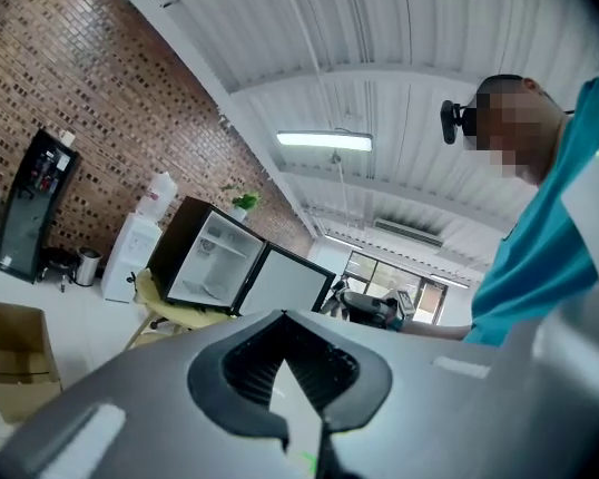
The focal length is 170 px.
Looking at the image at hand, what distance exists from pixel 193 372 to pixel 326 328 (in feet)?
0.213

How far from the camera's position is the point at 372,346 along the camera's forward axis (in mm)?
66

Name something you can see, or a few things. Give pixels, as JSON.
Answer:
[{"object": "fridge", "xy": [215, 269]}]

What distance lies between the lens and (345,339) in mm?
72

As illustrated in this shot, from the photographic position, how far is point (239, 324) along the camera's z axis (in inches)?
3.24

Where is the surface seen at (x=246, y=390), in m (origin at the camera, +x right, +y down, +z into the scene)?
(-0.025, 0.078, 0.066)

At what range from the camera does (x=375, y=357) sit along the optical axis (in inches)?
2.33

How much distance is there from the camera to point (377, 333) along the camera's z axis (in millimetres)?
77

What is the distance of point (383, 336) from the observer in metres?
0.073

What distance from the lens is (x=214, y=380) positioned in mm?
44

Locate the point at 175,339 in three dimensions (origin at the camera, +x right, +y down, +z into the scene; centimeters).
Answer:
(-5.8, 4.8, 6.0)

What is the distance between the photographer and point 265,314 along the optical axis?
0.096m
